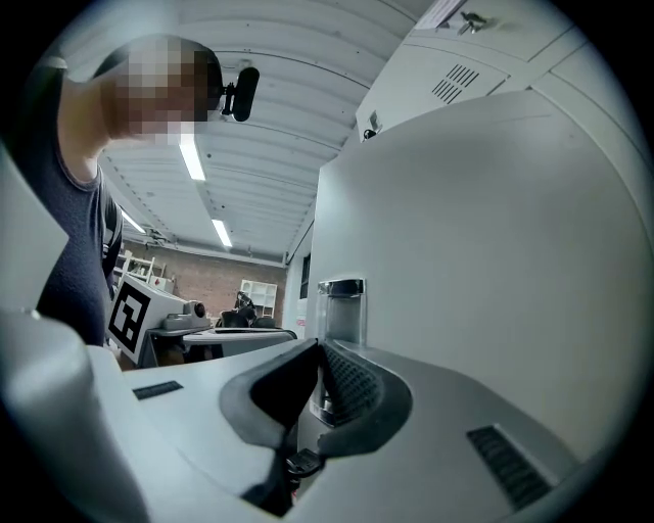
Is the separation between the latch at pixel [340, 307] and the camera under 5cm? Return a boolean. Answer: false
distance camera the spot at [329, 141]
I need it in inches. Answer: 56.1in
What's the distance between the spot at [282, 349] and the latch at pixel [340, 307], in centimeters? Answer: 5.1cm
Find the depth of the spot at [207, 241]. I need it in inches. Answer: 143.6in
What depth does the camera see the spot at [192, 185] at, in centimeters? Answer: 183.4cm
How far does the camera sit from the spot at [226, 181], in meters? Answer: 1.901m
